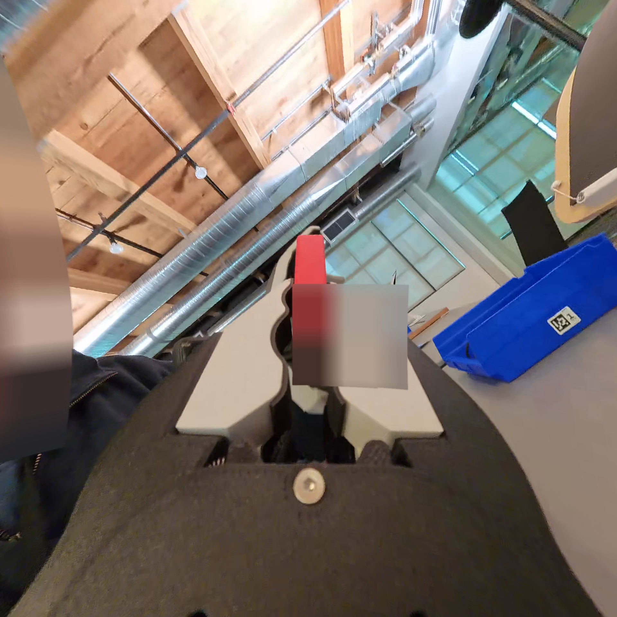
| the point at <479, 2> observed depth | 1357 millimetres |
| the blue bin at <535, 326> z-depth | 428 millimetres |
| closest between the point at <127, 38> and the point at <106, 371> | the point at <106, 371> |
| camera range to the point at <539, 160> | 4830 millimetres |
